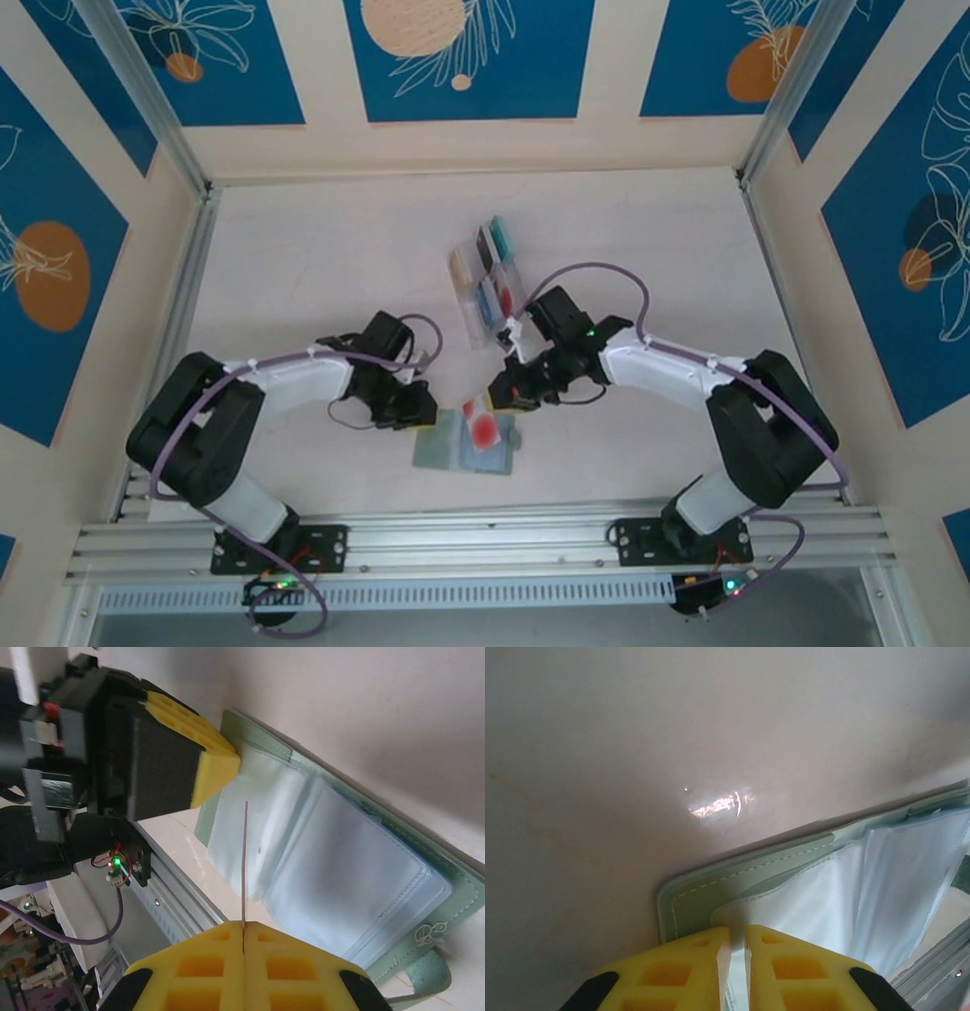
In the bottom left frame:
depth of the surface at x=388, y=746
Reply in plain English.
The surface at x=388, y=746 sits 12.1 cm from the camera.
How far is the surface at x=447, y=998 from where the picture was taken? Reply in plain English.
Relative to the camera, the surface at x=447, y=998 sits at a depth of 13.0 cm.
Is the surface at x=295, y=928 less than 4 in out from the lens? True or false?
false
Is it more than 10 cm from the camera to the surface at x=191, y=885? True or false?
true
